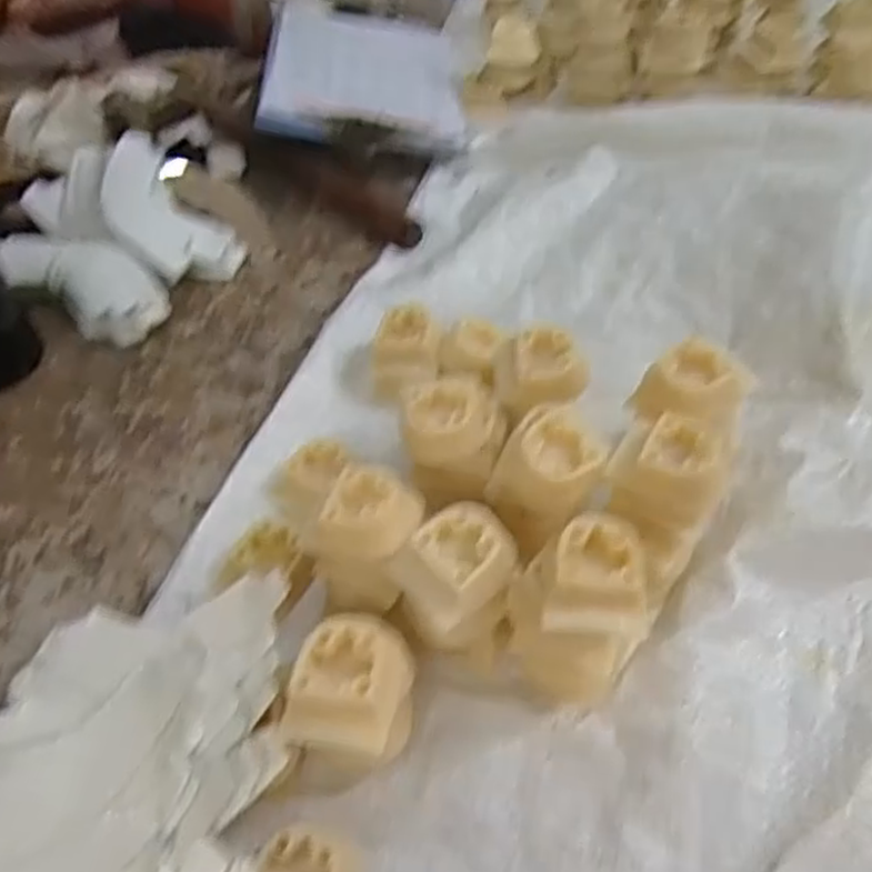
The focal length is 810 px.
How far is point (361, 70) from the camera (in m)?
0.640
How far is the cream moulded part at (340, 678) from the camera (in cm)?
28.5
